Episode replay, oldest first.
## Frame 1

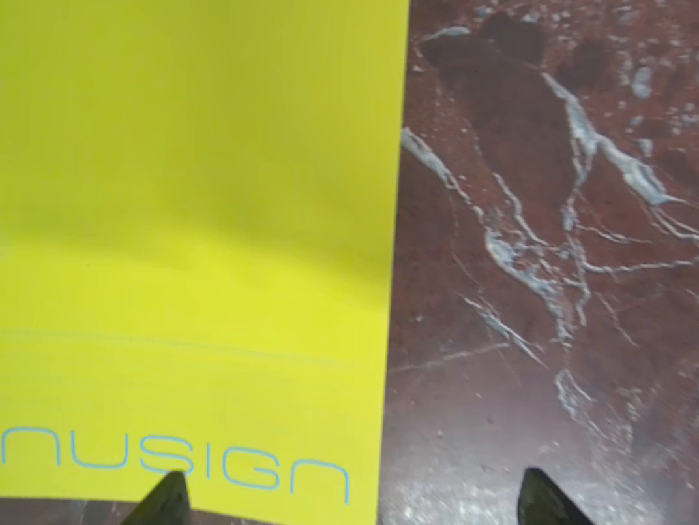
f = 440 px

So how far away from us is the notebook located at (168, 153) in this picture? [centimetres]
Approx. 14.2 centimeters.
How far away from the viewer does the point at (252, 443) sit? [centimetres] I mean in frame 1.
Approx. 15.7 centimeters.
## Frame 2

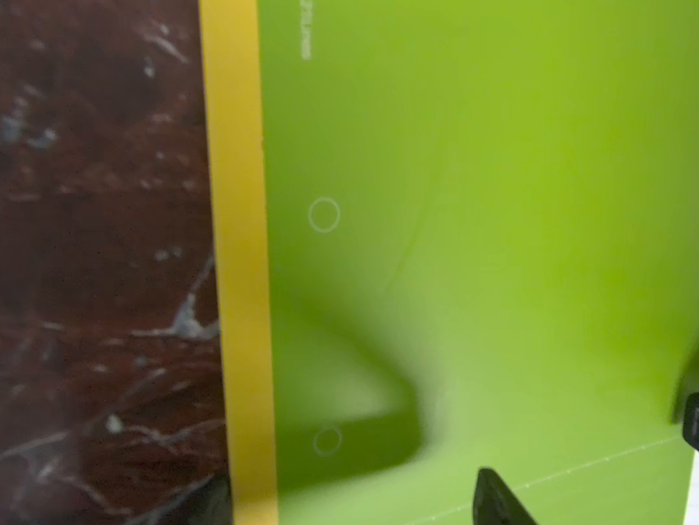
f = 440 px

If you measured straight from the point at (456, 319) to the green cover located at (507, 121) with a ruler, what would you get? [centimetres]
Approx. 4.6 centimeters.
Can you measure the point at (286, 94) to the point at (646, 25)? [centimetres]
Approx. 9.6 centimeters.
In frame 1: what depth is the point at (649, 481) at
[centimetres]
Approx. 16.0 centimeters.
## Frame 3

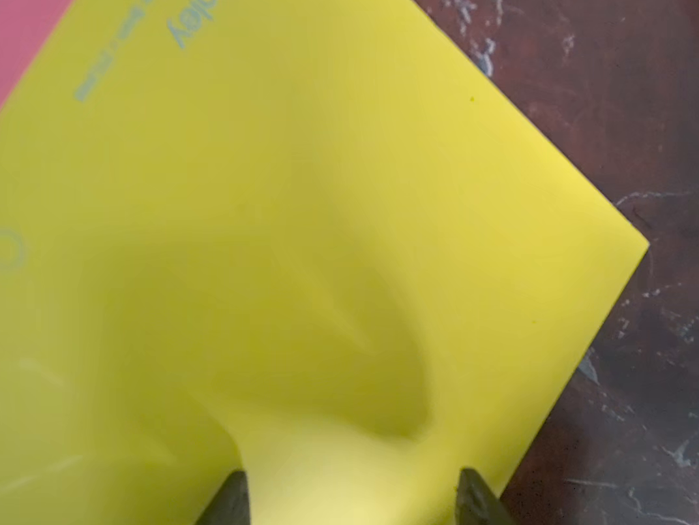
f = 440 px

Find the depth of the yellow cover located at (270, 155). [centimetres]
Approx. 9.1 centimeters.
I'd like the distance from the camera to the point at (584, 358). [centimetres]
Approx. 13.2 centimeters.
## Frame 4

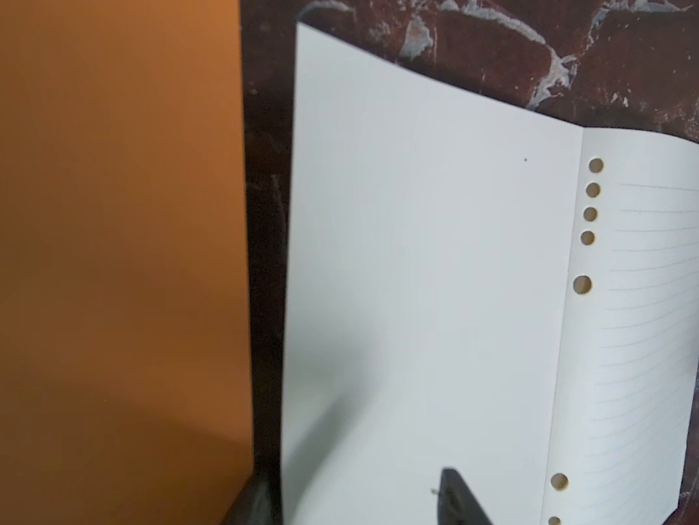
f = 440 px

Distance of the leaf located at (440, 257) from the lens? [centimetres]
Approx. 14.3 centimeters.
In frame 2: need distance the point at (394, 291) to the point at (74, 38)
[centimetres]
Approx. 7.5 centimeters.
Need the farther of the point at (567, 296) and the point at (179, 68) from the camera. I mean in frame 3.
The point at (567, 296).
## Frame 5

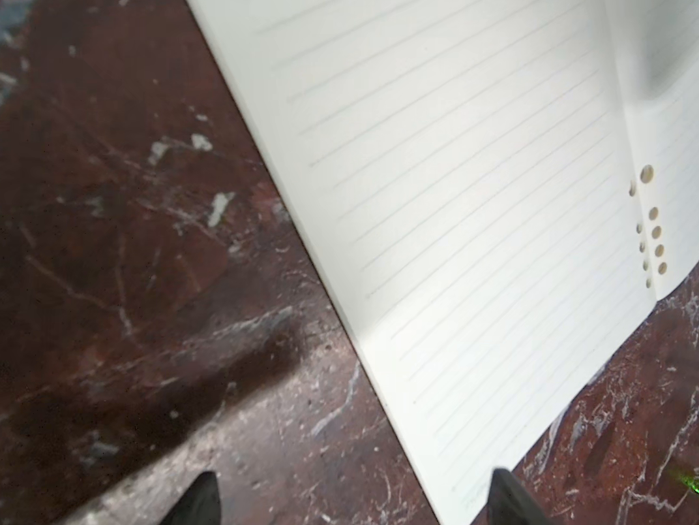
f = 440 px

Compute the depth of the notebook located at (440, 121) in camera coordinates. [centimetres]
Approx. 13.7 centimeters.
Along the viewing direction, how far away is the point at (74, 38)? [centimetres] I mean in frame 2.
Approx. 7.1 centimeters.
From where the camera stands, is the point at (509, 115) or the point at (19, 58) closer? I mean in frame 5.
The point at (19, 58).
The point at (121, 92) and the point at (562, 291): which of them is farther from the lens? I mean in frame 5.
The point at (562, 291).
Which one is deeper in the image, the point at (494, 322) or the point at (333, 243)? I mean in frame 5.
The point at (494, 322).
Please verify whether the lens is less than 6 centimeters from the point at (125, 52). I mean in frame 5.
No.
